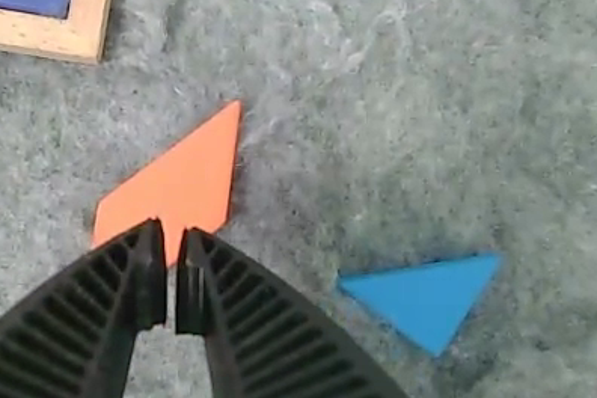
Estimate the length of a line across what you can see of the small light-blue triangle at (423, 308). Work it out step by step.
True span ≈ 2.5 cm
Endpoints: (417, 266), (431, 355)
Span in the image = √((431 - 417)² + (355 - 266)²) = 90 px
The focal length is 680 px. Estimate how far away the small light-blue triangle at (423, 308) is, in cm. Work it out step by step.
Depth = focal length × true span / span in the image = 680 × 2.5 / 90 = 18.9 cm
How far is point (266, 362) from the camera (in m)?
0.09
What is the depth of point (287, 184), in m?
0.20
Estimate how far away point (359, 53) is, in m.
0.20
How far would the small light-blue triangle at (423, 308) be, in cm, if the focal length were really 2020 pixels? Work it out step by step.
Depth = focal length × true span / span in the image = 2020 × 2.5 / 90 = 56.1 cm
